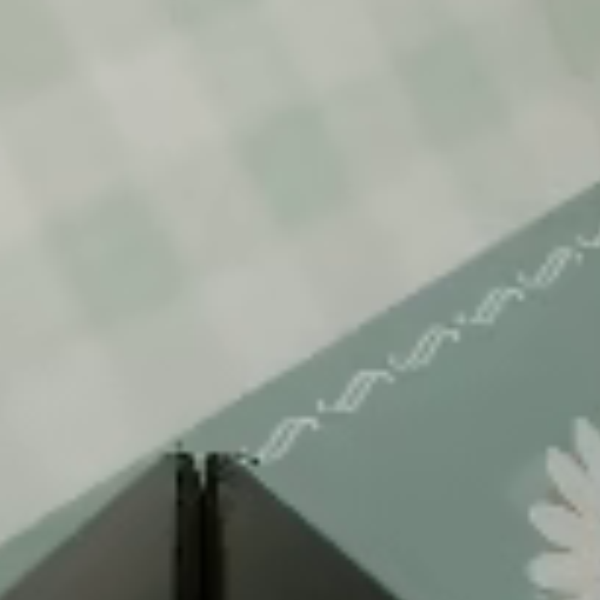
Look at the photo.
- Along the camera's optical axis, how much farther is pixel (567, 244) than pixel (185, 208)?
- 82 mm
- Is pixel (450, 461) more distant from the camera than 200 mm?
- Yes
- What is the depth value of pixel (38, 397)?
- 433 mm
